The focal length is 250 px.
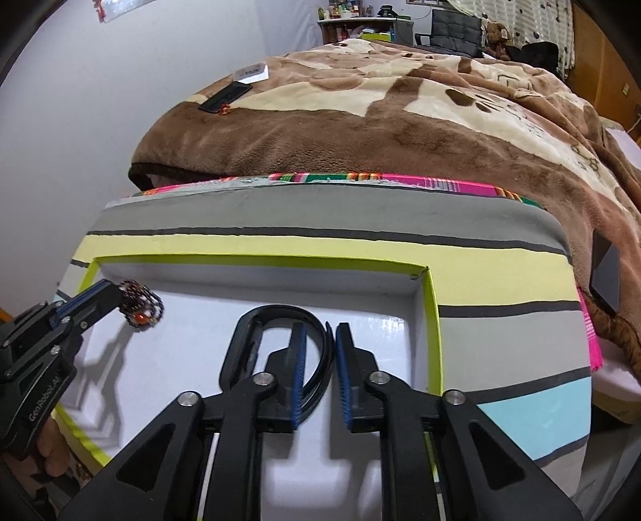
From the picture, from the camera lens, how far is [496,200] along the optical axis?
161 mm

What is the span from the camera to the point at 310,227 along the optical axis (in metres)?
0.17

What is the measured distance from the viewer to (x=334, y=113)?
408mm

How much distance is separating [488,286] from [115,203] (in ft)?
1.47

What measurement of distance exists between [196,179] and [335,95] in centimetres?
36.1

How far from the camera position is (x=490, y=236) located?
14.9 centimetres

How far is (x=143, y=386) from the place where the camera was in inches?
4.95

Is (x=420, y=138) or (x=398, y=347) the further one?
(x=420, y=138)

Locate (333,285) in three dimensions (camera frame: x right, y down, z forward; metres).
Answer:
(0.008, 0.009, 0.134)

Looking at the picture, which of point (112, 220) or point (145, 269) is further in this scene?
point (112, 220)

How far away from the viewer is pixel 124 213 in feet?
0.81

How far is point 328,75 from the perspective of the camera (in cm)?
54.5

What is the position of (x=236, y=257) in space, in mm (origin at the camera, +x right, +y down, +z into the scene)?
(-47, -7, 134)

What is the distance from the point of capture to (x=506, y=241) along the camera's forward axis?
0.14 meters

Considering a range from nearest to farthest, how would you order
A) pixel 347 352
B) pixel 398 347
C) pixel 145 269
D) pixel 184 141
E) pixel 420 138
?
pixel 347 352
pixel 398 347
pixel 145 269
pixel 420 138
pixel 184 141

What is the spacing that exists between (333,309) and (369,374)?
61mm

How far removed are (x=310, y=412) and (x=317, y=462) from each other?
2.8 centimetres

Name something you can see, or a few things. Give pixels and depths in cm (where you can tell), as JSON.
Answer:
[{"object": "dark flat slab", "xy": [605, 277]}, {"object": "dark beaded bracelet", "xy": [140, 307]}, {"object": "black wristband", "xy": [244, 333], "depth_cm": 12.5}]
